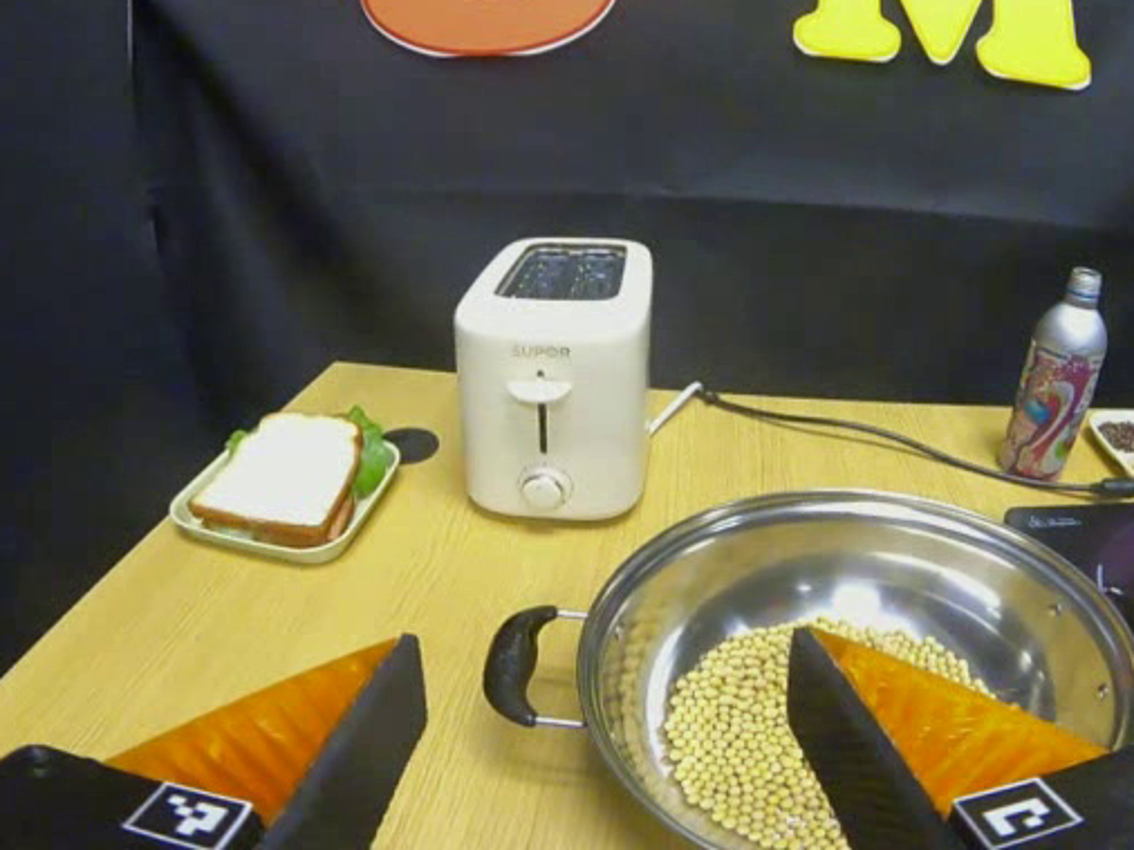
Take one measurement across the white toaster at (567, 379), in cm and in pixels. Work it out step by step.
Real span ≈ 11.0 cm
Edge pixels: (458, 379), (646, 379)
Apparent span = 646 - 458 = 188 px
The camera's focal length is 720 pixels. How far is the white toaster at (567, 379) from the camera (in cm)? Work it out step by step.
Distance = focal length · real span / apparent span = 720 · 11.0 / 188 = 42.1 cm
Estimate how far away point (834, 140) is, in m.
0.661
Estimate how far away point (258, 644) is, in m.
0.322
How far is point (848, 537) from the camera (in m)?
0.362
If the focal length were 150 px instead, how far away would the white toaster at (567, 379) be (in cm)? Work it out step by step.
Distance = focal length · real span / apparent span = 150 · 11.0 / 188 = 8.8 cm
